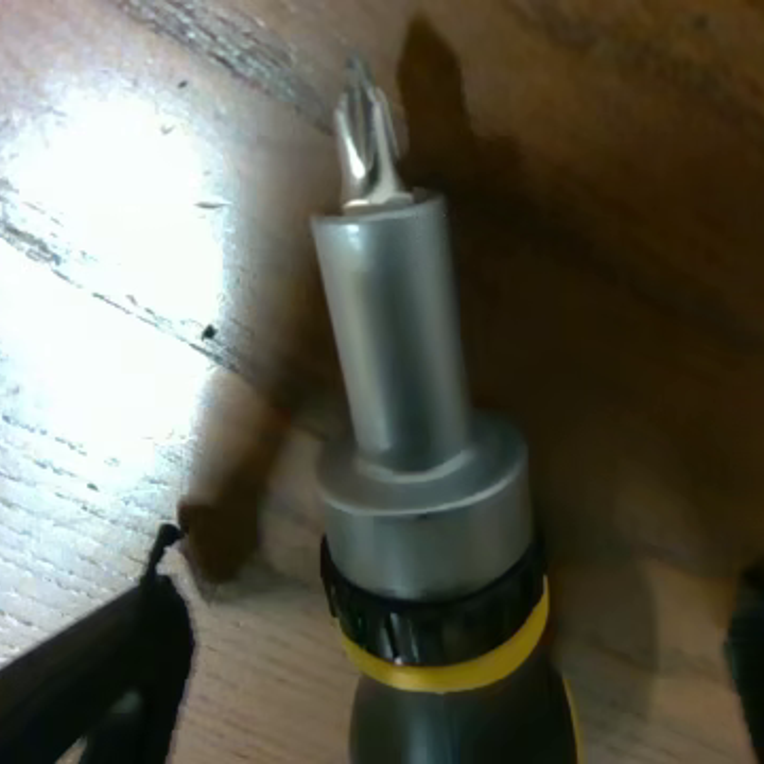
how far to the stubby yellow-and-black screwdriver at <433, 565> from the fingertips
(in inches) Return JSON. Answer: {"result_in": 1.3}
